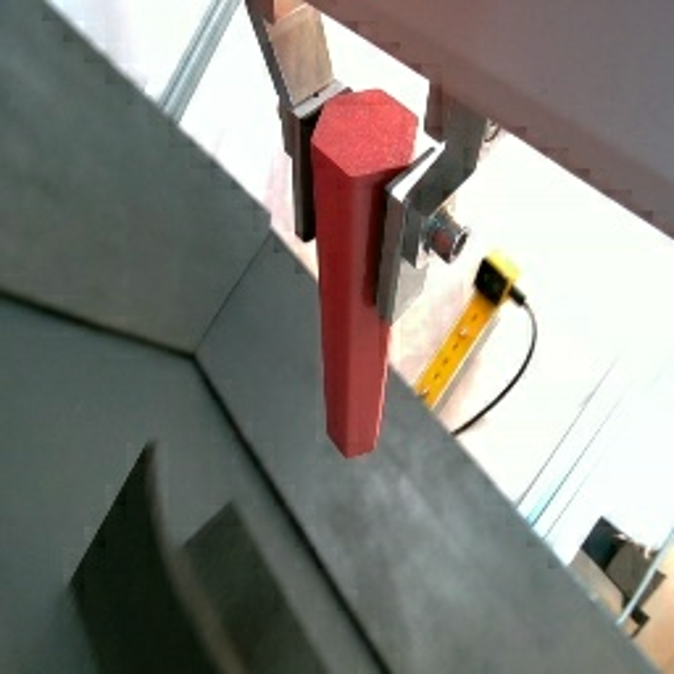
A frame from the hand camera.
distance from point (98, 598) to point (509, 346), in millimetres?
533 millimetres

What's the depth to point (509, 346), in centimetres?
57.9 centimetres

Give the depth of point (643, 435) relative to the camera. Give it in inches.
18.9 inches

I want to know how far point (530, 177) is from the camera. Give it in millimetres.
600 millimetres

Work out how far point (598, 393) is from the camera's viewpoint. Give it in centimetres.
49.9 centimetres

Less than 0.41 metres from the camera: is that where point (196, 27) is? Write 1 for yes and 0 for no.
0

